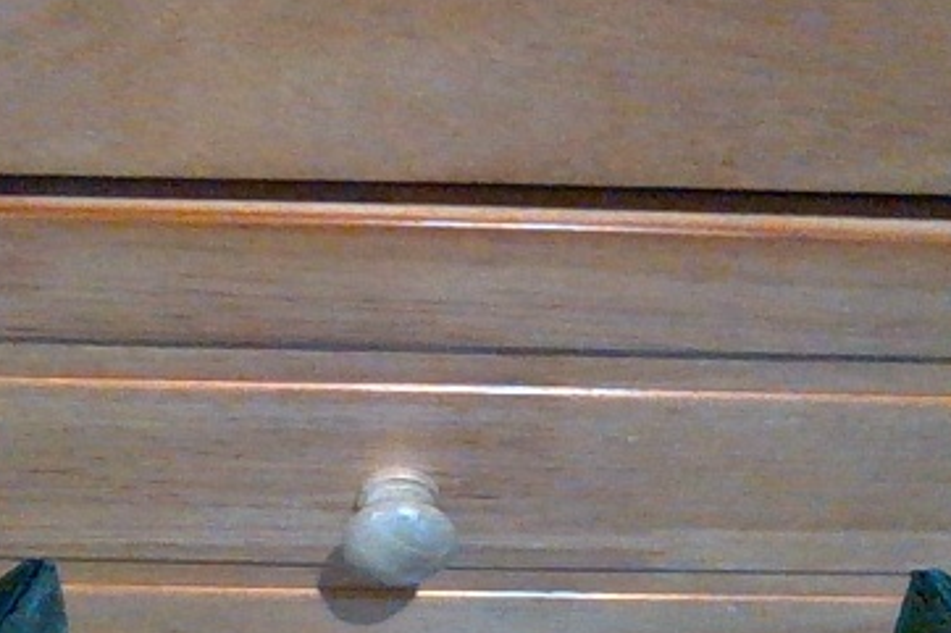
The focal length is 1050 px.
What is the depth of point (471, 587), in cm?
26.2
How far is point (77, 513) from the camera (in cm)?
24.5
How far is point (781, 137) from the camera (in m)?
0.18
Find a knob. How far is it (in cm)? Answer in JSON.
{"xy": [400, 526], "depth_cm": 22.7}
